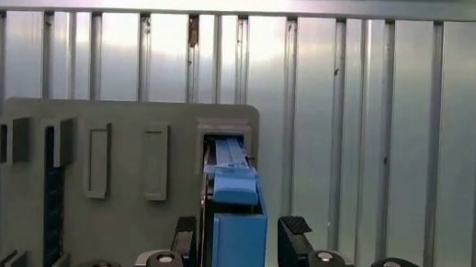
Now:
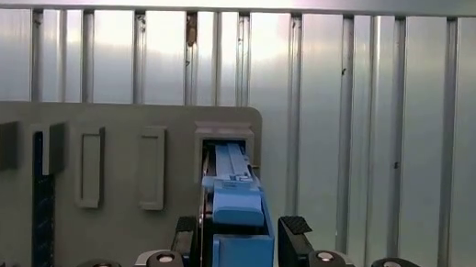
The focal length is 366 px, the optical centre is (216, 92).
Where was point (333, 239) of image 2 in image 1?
[325, 230]
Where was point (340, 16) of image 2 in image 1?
[333, 19]
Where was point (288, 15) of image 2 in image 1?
[284, 18]
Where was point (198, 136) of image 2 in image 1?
[200, 131]
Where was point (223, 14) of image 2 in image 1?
[223, 17]
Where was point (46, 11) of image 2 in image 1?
[56, 13]
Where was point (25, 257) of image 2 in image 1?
[35, 245]
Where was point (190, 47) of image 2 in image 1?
[192, 48]
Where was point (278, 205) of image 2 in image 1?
[275, 200]
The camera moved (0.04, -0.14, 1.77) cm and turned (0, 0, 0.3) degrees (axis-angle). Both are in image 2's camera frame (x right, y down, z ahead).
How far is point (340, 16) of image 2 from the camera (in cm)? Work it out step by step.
Same point in image 1: (333, 19)
Lens distortion: small
Corrected for the turn = (333, 19) rotated by (0, 0, -0.3) degrees = (333, 18)
Parallax in x = 333 - 340 = -7 px, too small to triangulate
Depth by eye: about 27.8 cm
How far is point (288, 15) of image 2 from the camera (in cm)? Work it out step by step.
Same point in image 1: (284, 18)
Lens distortion: small
Corrected for the turn = (284, 18) rotated by (0, 0, -0.3) degrees = (284, 18)
Parallax in x = 284 - 288 = -4 px, too small to triangulate
Depth by eye: about 27.9 cm
